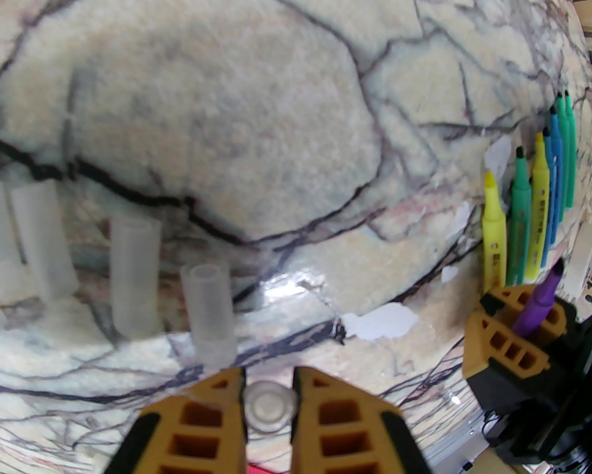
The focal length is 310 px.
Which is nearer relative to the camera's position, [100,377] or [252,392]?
[252,392]

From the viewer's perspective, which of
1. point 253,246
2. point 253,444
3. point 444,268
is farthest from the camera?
point 444,268

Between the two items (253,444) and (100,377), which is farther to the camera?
(100,377)

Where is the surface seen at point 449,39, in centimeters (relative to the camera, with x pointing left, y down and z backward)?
(-8.5, -8.8, -10.3)

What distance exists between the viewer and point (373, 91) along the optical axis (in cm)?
10.0

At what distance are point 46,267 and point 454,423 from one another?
0.40 meters

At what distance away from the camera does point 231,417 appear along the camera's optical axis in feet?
0.21

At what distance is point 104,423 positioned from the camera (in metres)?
0.11

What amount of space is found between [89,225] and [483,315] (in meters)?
0.19

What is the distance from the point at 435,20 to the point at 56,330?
0.20 meters

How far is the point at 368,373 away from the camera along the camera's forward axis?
14.6cm

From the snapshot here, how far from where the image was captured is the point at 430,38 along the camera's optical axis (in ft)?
0.33

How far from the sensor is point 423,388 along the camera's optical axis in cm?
17.7

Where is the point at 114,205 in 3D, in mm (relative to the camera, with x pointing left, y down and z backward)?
(47, -7, -85)

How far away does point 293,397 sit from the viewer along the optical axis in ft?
0.23

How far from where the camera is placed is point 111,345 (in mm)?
97

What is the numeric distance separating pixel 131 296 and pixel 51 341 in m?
0.04

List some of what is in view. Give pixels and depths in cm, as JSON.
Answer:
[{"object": "outer cap", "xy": [44, 241], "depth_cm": 7.8}]
